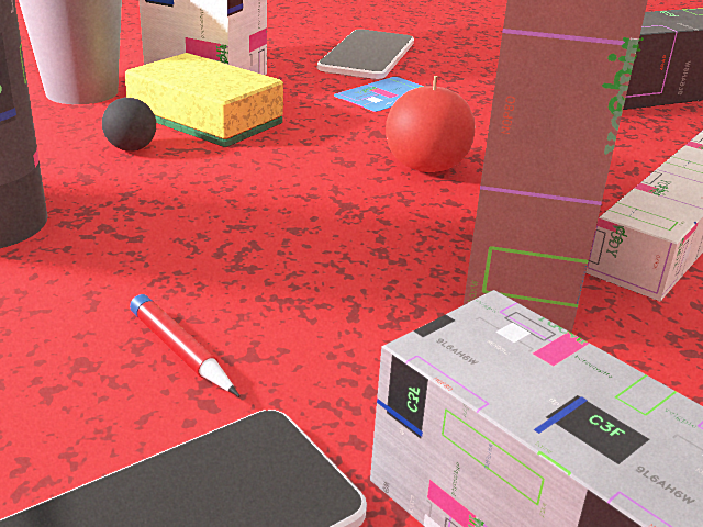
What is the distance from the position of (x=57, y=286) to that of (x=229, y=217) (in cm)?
12.3

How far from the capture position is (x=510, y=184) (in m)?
0.414

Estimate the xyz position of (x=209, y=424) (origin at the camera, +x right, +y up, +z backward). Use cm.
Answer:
(-6.4, -7.2, -37.4)

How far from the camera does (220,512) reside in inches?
12.61

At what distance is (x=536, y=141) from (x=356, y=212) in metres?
0.183

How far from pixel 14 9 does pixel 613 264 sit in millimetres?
370

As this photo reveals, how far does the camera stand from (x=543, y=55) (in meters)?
0.379

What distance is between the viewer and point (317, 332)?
44.0cm

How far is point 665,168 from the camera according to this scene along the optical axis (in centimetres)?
55.1

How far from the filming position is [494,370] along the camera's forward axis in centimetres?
30.3

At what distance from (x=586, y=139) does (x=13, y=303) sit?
12.13 inches

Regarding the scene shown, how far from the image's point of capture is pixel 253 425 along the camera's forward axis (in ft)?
1.192

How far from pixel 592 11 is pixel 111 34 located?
45.2cm

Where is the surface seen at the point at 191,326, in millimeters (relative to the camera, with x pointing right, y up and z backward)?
(-84, -33, -438)

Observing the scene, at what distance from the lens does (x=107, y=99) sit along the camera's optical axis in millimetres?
717

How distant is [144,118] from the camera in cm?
60.8

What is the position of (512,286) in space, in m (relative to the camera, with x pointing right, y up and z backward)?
(0.085, -0.012, -0.442)

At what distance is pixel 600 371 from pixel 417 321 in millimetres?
157
